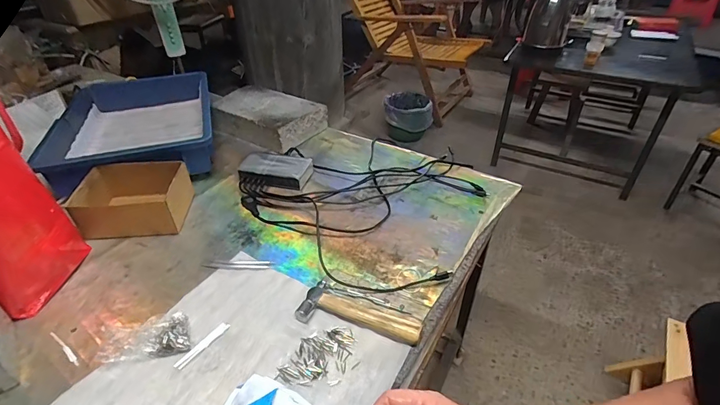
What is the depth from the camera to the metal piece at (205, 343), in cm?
48.0
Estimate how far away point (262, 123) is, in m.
0.875
